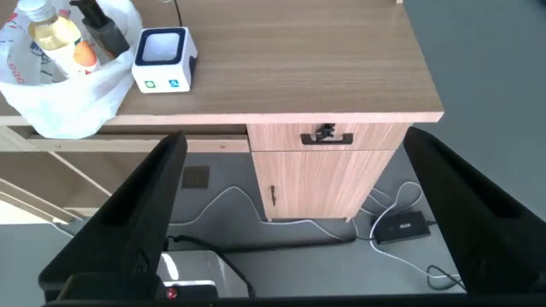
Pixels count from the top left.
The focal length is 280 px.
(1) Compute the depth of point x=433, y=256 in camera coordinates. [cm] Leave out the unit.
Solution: 103.1
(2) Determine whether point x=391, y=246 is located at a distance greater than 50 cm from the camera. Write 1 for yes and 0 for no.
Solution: 1
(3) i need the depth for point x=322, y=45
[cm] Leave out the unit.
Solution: 59.5
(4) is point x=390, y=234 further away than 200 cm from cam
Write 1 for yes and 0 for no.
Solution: 0
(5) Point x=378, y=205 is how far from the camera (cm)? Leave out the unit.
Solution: 112.9
